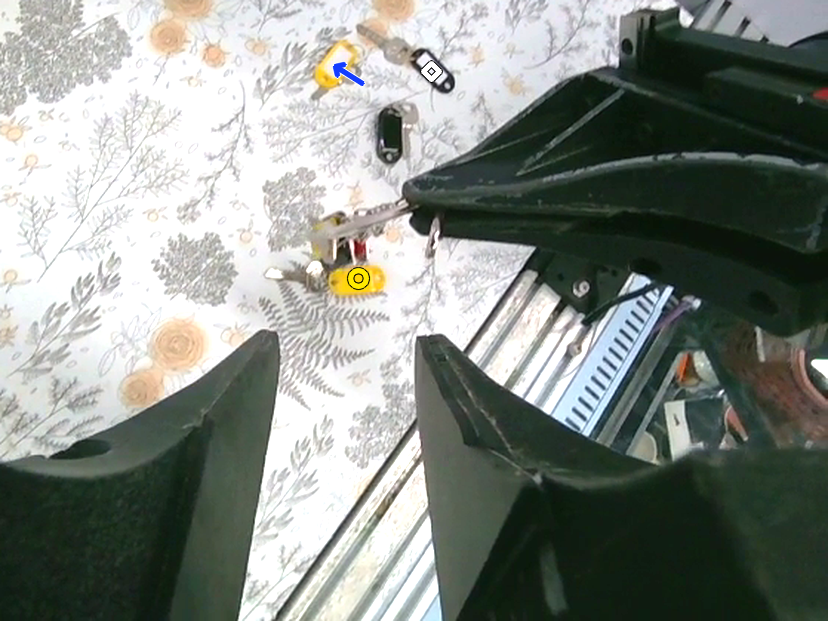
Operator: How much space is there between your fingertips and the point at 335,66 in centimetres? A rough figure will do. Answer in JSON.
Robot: {"value_cm": 40}
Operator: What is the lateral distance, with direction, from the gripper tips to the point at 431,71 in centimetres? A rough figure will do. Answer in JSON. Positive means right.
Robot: {"right_cm": 7}
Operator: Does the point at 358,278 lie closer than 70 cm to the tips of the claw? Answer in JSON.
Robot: {"value": true}
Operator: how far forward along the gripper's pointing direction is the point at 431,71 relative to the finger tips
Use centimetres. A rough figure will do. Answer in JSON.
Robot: {"value_cm": 39}
